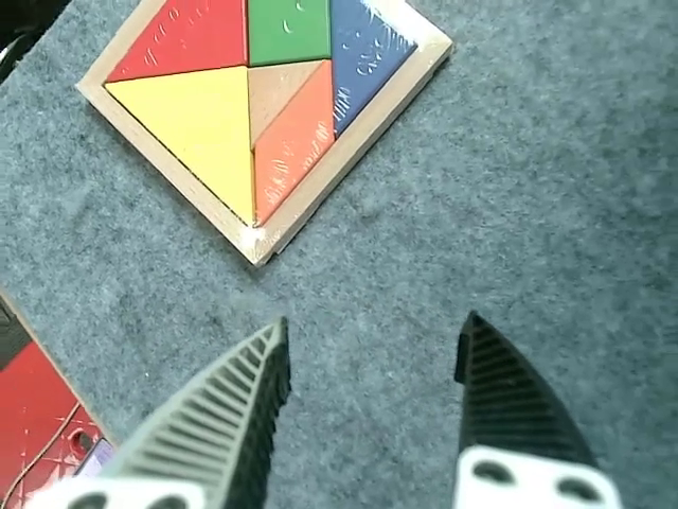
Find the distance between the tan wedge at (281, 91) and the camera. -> 0.222 meters.
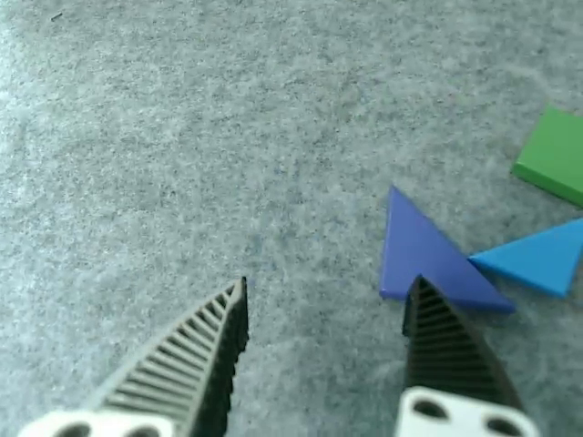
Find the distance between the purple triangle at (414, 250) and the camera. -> 0.144 meters.
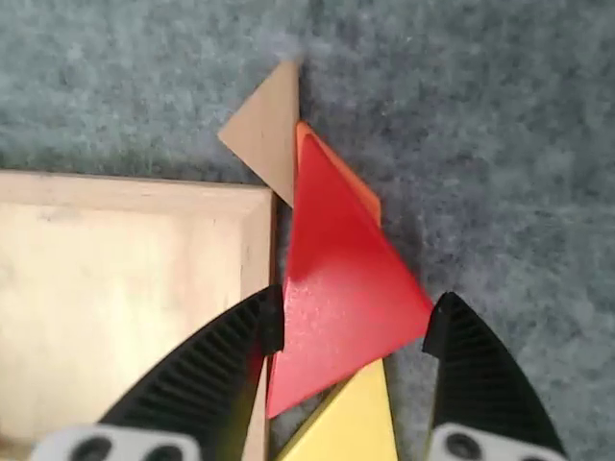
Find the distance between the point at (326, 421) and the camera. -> 0.155 meters.
